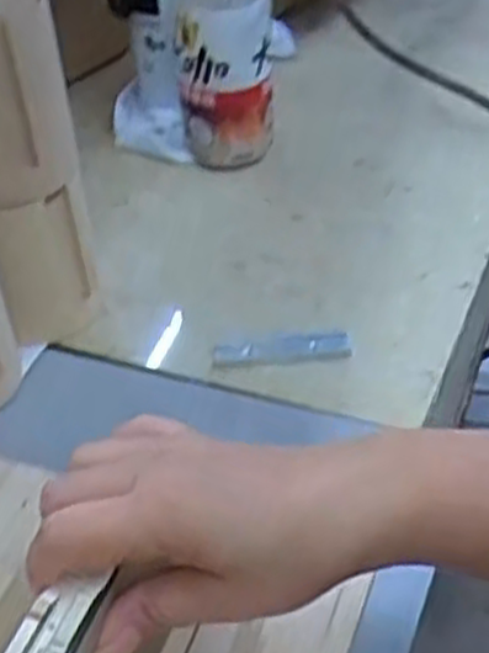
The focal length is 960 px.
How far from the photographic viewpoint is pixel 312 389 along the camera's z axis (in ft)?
1.758

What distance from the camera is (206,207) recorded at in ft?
2.186

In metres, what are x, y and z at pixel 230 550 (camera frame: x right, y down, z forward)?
(-0.004, 0.071, 0.300)

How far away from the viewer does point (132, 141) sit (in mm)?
738

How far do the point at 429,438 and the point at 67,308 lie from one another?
0.304 m

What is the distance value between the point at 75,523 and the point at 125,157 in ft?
1.549

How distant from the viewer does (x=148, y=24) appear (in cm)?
72.9

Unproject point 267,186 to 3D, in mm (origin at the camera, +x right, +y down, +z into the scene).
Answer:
(17, -98, 678)

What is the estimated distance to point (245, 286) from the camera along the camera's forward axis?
0.613 meters

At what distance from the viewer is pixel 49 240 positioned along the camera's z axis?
1.782ft

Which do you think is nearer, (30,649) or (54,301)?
(30,649)

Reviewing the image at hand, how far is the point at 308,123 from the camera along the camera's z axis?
0.754 meters

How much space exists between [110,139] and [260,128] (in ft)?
0.411

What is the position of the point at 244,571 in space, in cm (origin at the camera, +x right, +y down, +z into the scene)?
(0.0, 7.8, 30.2)

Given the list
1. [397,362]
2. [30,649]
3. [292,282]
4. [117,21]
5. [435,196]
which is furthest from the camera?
[117,21]

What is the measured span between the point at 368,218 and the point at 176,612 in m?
0.395

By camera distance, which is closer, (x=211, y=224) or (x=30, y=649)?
(x=30, y=649)

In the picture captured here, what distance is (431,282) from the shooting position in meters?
0.598

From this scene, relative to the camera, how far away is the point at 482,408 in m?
1.009

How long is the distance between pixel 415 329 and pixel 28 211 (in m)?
0.234

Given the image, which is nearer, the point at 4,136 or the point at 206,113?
the point at 4,136

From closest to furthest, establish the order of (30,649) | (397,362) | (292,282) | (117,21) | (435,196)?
1. (30,649)
2. (397,362)
3. (292,282)
4. (435,196)
5. (117,21)

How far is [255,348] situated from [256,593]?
26.7 cm
